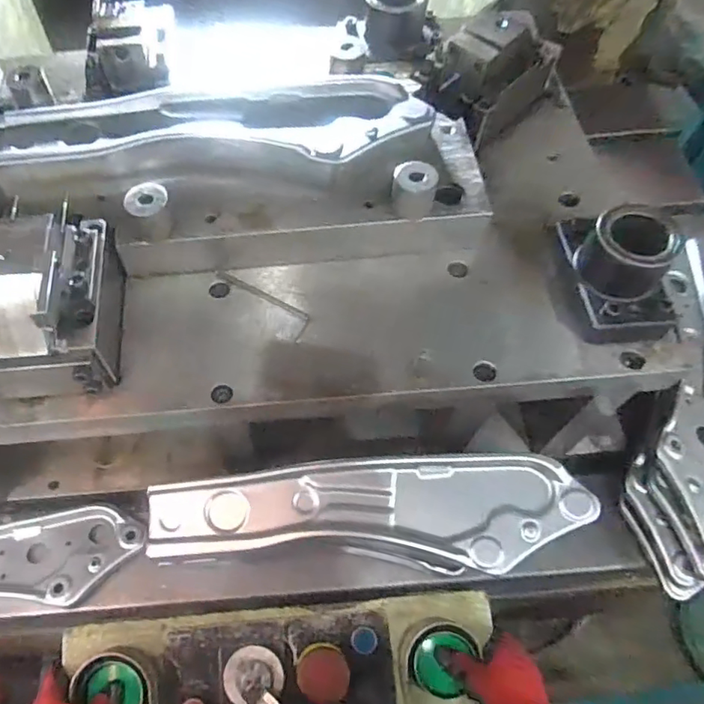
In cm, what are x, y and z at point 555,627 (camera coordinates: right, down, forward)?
(58.5, 81.7, 161.3)

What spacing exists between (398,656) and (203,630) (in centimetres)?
22.8

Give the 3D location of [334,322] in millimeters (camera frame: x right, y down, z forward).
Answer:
(-23, -28, 597)

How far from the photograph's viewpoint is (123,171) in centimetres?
58.4

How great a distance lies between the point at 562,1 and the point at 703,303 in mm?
524

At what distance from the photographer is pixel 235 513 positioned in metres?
0.54

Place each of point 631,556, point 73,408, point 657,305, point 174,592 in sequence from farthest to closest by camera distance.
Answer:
point 631,556, point 174,592, point 657,305, point 73,408

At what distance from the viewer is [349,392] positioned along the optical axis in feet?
1.68

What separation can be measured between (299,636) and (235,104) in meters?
0.59

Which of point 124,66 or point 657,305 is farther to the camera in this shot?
point 124,66

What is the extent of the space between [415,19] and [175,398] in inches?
21.16

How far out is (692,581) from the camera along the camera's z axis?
626 mm

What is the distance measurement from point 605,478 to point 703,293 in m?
0.30

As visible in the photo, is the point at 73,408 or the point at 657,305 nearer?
the point at 73,408

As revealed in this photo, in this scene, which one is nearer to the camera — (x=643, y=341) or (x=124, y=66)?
(x=643, y=341)

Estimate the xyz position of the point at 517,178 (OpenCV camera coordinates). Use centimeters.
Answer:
(17.9, -18.8, 67.7)

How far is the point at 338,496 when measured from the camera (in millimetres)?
548

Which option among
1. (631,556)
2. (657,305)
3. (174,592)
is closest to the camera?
(657,305)

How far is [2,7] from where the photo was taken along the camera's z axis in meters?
1.11

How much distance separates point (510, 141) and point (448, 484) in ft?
1.34

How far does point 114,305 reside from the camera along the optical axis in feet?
1.74

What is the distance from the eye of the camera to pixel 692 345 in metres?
0.76

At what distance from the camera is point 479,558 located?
1.724ft
